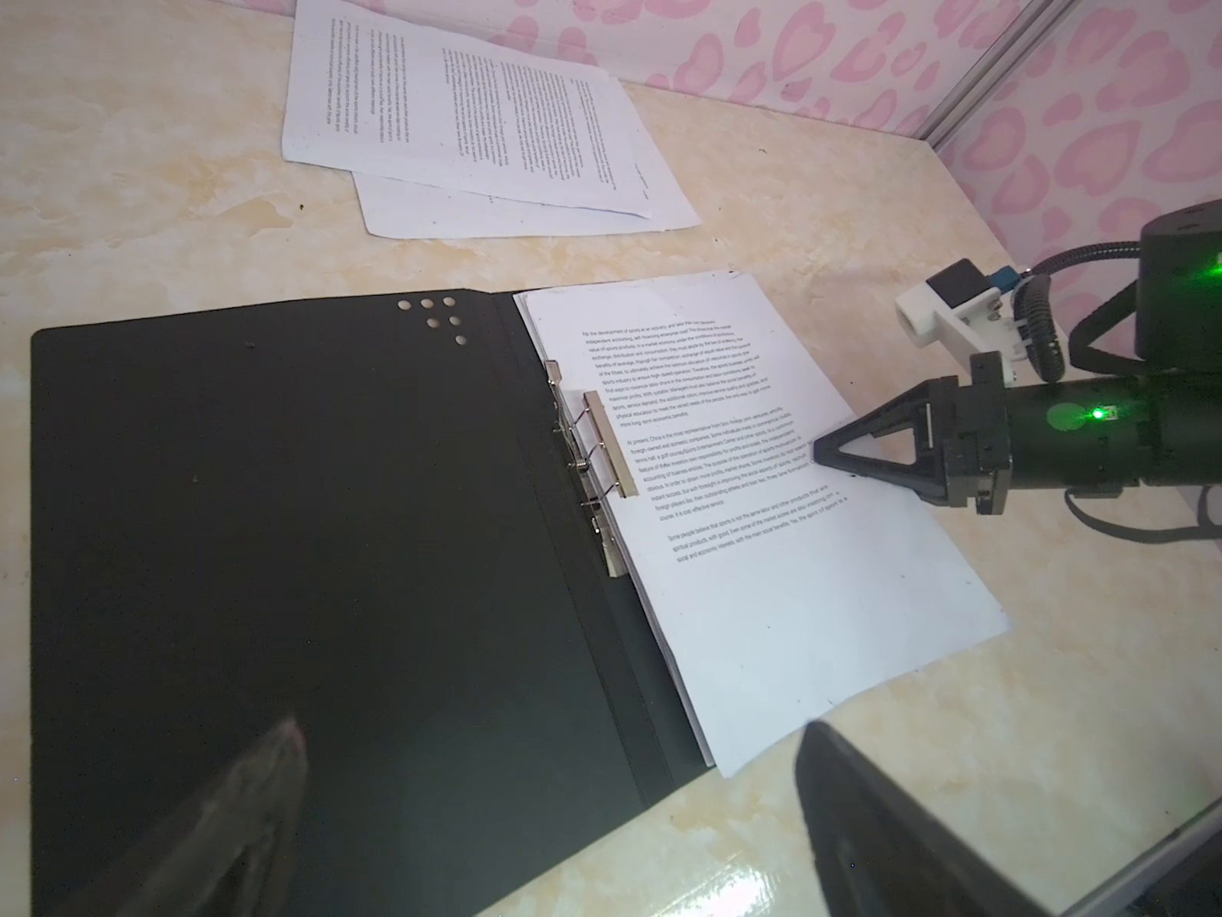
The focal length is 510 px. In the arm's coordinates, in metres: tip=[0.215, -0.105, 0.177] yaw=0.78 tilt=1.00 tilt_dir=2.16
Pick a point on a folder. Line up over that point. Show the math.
Folder: at (322, 539)
Going straight down, the gripper lands at: (435, 758)
Offset right in the picture ~ -0.065 m
Offset up in the picture ~ 0.091 m
Picture right, in the arm's axes = (cos(yaw), sin(yaw)) = (cos(0.78), sin(0.78)) = (0.711, 0.703)
Picture up, in the arm's axes = (-sin(yaw), cos(yaw)) = (-0.703, 0.711)
Move = offset right * picture right + offset up * picture up = -0.065 * (0.711, 0.703) + 0.091 * (-0.703, 0.711) = (-0.110, 0.019) m
Target = tip + move = (0.215, -0.105) + (-0.110, 0.019) = (0.105, -0.086) m
Length of the move = sqrt((-0.110)**2 + 0.019**2) = 0.112 m
Lined up to begin with (within 0.02 m)? 0.112 >= 0.02, so no
